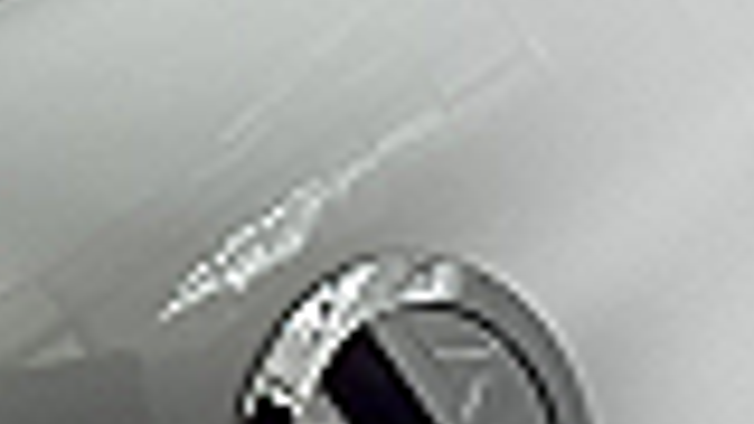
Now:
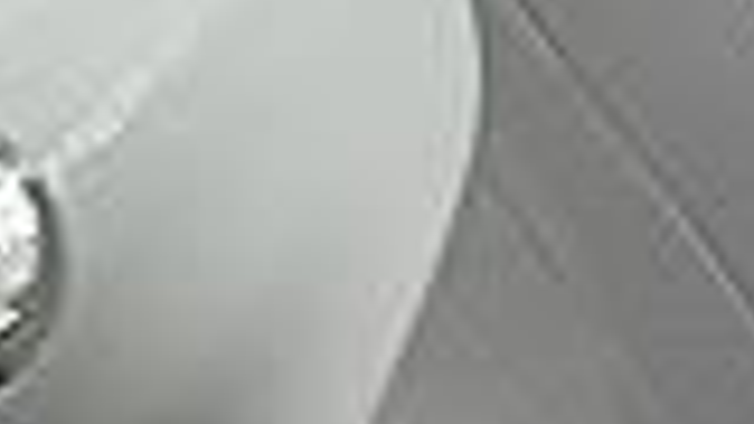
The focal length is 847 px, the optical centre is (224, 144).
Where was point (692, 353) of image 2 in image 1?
out of view
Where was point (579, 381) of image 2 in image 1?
out of view
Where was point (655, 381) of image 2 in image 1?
out of view
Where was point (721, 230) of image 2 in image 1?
out of view
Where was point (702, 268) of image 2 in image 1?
out of view
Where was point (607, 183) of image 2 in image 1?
out of view
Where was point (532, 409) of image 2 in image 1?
out of view
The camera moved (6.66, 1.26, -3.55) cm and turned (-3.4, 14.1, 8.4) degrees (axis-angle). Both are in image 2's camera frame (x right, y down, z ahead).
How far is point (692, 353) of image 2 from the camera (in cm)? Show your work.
Match in image 1: out of view, so can't triangulate
Depth: about 40.0 cm
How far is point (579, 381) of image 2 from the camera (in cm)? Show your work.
Match in image 1: out of view, so can't triangulate
Depth: about 45.8 cm
